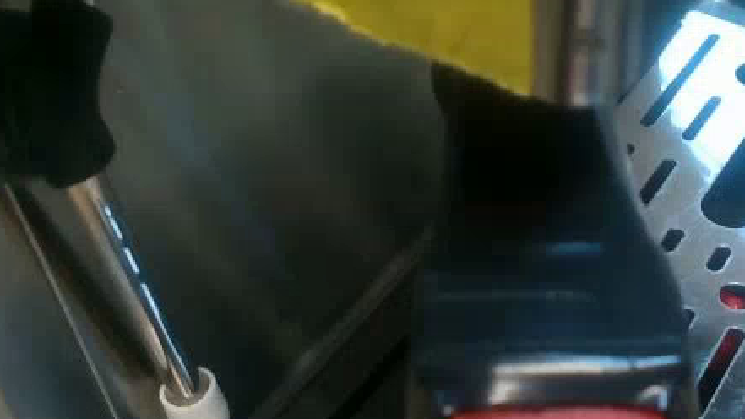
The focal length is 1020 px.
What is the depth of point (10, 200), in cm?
18.2
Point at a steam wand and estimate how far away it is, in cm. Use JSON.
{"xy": [129, 289], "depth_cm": 20.6}
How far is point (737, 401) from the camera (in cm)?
27.9
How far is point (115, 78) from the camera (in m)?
0.189
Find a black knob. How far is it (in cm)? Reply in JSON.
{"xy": [36, 87], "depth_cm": 16.2}
